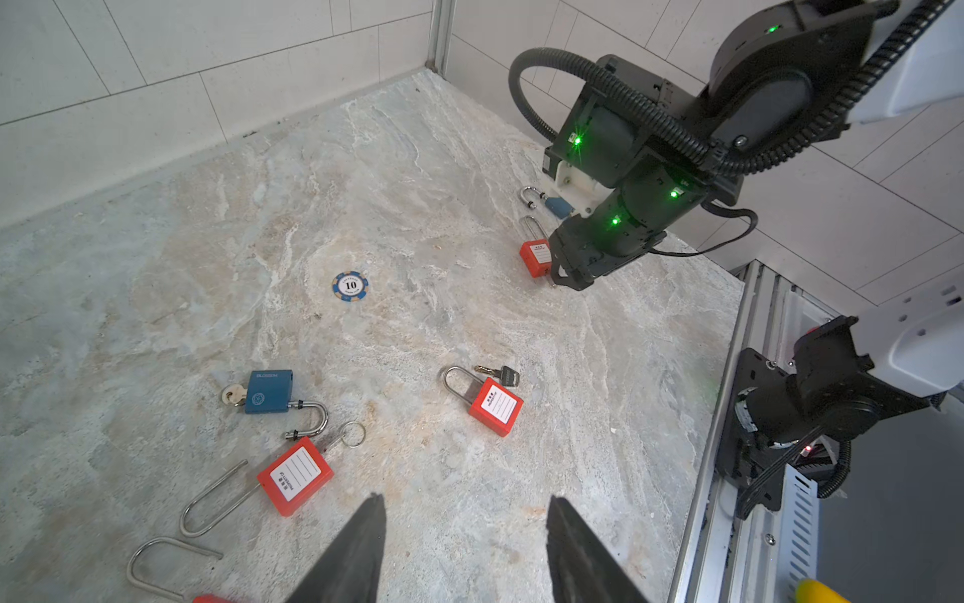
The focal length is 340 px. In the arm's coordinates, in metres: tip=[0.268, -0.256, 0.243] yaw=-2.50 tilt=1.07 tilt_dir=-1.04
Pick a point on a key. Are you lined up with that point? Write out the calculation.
Key: at (506, 375)
Where the gripper would land if it went straight down: (406, 550)
Offset right in the image ≈ 0.099 m
Offset up in the image ≈ 0.156 m
Image right, in the arm's axes = (cos(yaw), sin(yaw)) = (cos(-2.50), sin(-2.50)) = (-0.801, -0.598)
Image up, in the arm's axes = (-sin(yaw), cos(yaw)) = (0.598, -0.801)
Move = offset right · image right + offset up · image up = 0.099 · (-0.801, -0.598) + 0.156 · (0.598, -0.801) = (0.014, -0.184) m
Goal = tip + move = (0.268, -0.256) + (0.014, -0.184) = (0.282, -0.440) m
Length of the move = √(0.014² + (-0.184)²) = 0.185 m
Lined up (within 0.02 m)? 0.185 ≥ 0.02, so no
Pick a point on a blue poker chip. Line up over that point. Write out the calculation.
Blue poker chip: at (349, 285)
Where the gripper would land if it went straight down: (406, 550)
Offset right in the image ≈ -0.088 m
Offset up in the image ≈ 0.246 m
Image right, in the arm's axes = (cos(yaw), sin(yaw)) = (cos(-2.50), sin(-2.50)) = (-0.801, -0.598)
Image up, in the arm's axes = (-sin(yaw), cos(yaw)) = (0.598, -0.801)
Move = offset right · image right + offset up · image up = -0.088 · (-0.801, -0.598) + 0.246 · (0.598, -0.801) = (0.218, -0.144) m
Goal = tip + move = (0.268, -0.256) + (0.218, -0.144) = (0.486, -0.400) m
Length of the move = √(0.218² + (-0.144)²) = 0.261 m
Lined up before the move (within 0.02 m)? 0.261 ≥ 0.02, so no
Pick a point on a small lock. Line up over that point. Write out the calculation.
Small lock: at (497, 405)
Where the gripper would land if it went straight down: (406, 550)
Offset right in the image ≈ 0.080 m
Offset up in the image ≈ 0.116 m
Image right, in the arm's axes = (cos(yaw), sin(yaw)) = (cos(-2.50), sin(-2.50)) = (-0.801, -0.598)
Image up, in the arm's axes = (-sin(yaw), cos(yaw)) = (0.598, -0.801)
Move = offset right · image right + offset up · image up = 0.080 · (-0.801, -0.598) + 0.116 · (0.598, -0.801) = (0.005, -0.141) m
Goal = tip + move = (0.268, -0.256) + (0.005, -0.141) = (0.273, -0.397) m
Length of the move = √(0.005² + (-0.141)²) = 0.141 m
Lined up before the move (within 0.02 m)? 0.141 ≥ 0.02, so no
